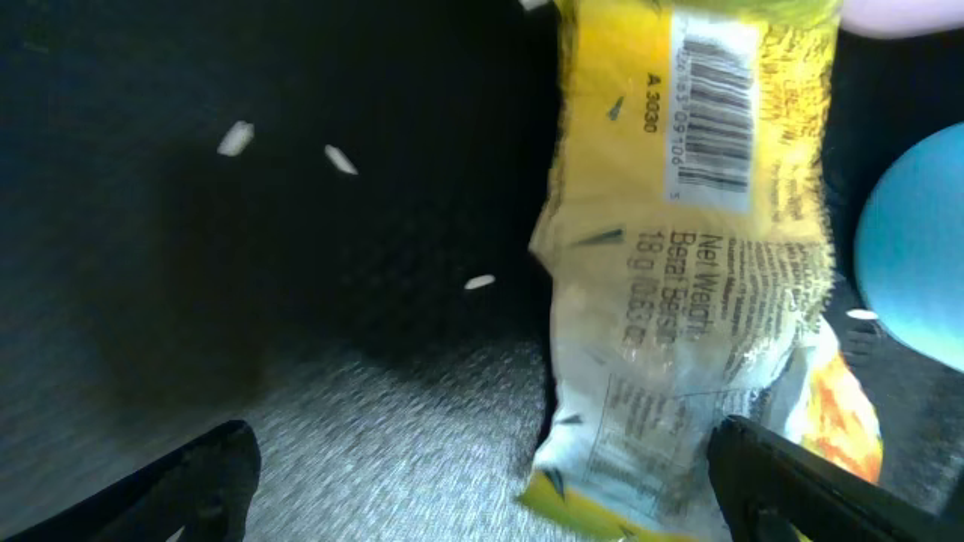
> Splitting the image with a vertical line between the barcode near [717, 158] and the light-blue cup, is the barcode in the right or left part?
left
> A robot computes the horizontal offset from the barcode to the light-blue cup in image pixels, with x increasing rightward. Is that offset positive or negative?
positive
